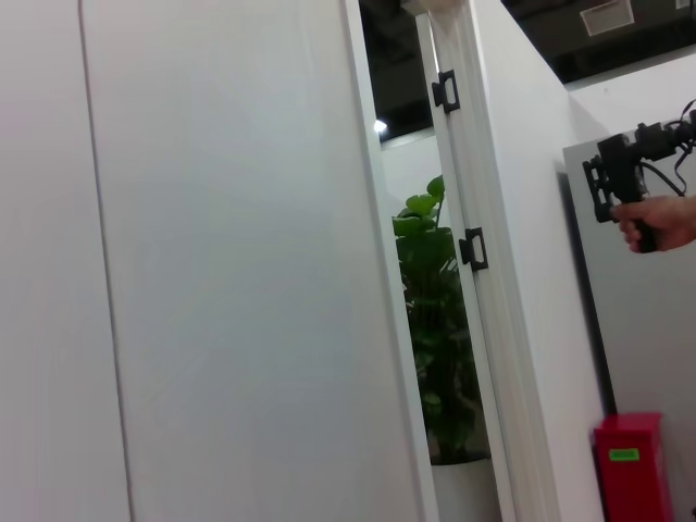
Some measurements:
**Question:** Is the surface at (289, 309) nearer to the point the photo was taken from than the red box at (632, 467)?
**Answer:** Yes

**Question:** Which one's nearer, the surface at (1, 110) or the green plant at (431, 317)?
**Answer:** The surface at (1, 110) is closer to the camera.

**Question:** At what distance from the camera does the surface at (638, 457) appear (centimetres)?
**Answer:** Somewhere near 243.6 centimetres.

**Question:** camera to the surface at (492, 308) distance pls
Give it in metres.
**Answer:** Roughly 1.874 metres from the viewpoint.

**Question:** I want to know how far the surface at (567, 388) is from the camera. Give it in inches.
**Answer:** The surface at (567, 388) sits about 84.8 inches away.

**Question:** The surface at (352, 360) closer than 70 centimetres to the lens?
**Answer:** No

